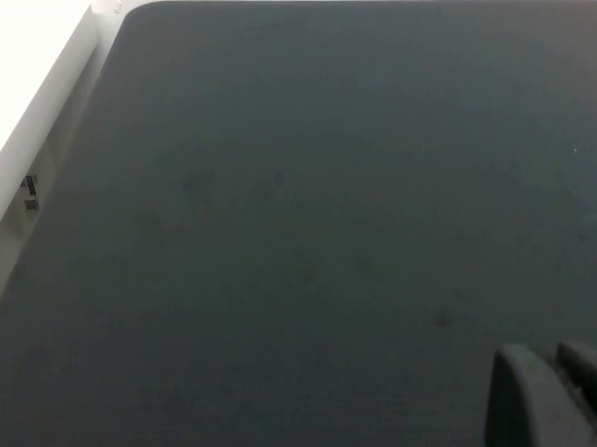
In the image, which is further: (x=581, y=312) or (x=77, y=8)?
(x=77, y=8)

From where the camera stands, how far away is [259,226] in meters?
0.382

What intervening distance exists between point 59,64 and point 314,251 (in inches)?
10.75

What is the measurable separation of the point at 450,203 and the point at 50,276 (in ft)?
0.721

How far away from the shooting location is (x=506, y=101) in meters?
0.479

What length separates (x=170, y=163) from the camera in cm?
42.4

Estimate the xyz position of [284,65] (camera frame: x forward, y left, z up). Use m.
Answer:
(0.518, 0.010, 0.117)

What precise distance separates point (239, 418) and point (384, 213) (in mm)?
150

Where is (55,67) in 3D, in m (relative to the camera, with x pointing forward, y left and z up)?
(0.506, 0.178, 0.114)

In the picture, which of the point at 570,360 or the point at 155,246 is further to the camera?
the point at 155,246

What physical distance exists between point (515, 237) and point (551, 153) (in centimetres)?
8.6

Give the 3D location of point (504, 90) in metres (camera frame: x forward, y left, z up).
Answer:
(0.490, -0.142, 0.091)

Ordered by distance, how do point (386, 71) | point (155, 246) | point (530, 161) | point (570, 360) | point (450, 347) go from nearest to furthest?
1. point (570, 360)
2. point (450, 347)
3. point (155, 246)
4. point (530, 161)
5. point (386, 71)

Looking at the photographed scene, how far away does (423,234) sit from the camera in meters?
0.378

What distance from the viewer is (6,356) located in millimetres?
316

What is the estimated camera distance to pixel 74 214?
389mm

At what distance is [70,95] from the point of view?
1.760 ft

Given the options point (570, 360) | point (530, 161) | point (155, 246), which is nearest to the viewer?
point (570, 360)

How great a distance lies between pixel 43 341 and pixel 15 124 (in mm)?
182

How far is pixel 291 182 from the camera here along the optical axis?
412mm

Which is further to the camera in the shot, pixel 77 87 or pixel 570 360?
pixel 77 87

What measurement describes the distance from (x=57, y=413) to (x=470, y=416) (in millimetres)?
172

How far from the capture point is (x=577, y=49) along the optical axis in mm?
535
